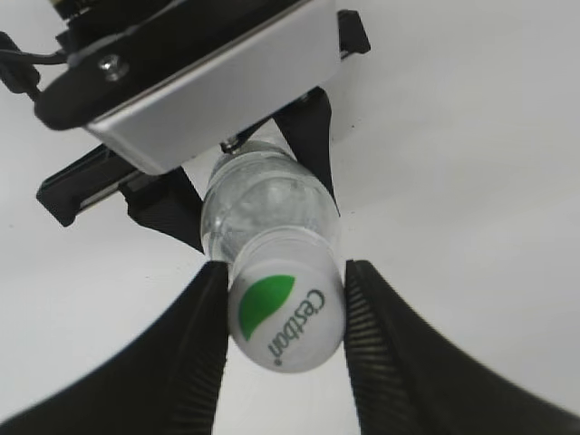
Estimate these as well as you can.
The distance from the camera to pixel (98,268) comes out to thirty-one centimetres.
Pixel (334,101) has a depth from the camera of thirty-one centimetres.
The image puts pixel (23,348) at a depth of thirty-one centimetres.
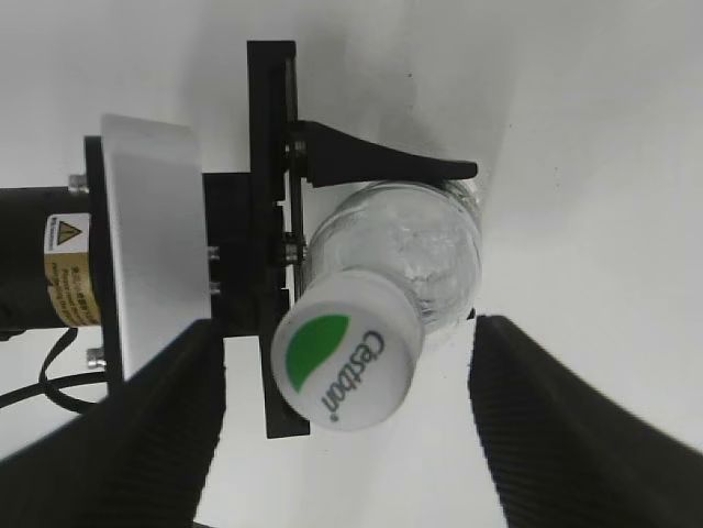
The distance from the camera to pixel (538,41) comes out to twenty-eight centimetres.
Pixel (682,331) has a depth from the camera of twenty-nine centimetres.
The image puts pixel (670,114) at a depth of twenty-seven centimetres.
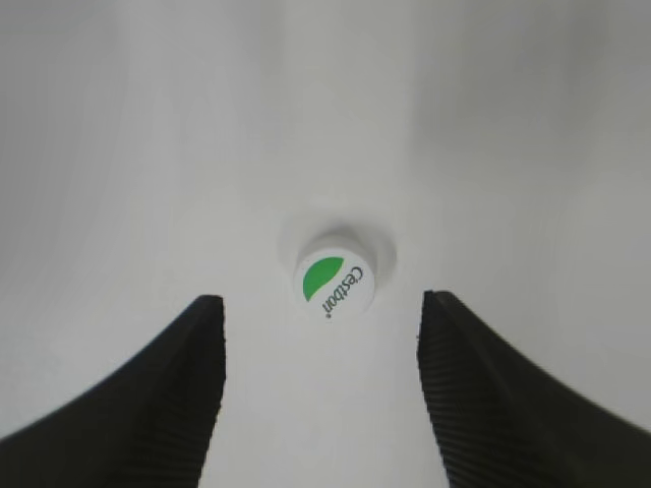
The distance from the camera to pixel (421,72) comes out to twenty centimetres.
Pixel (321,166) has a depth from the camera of twenty-one centimetres.
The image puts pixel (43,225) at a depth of twenty-three centimetres.
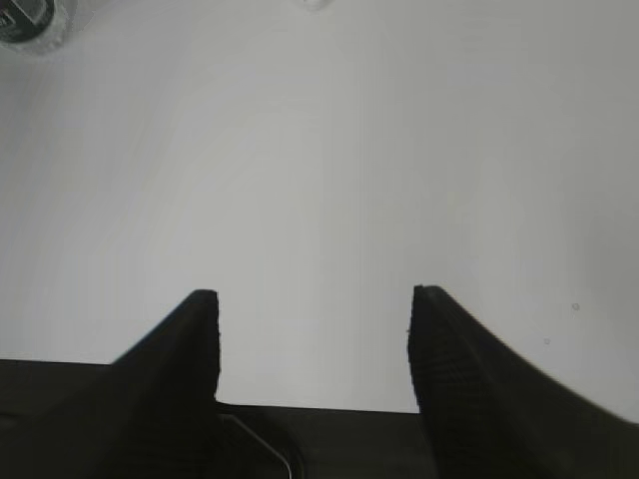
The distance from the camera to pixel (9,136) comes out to forty-two centimetres.
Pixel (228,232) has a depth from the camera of thirty-nine centimetres.
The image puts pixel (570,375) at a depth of thirty-four centimetres.
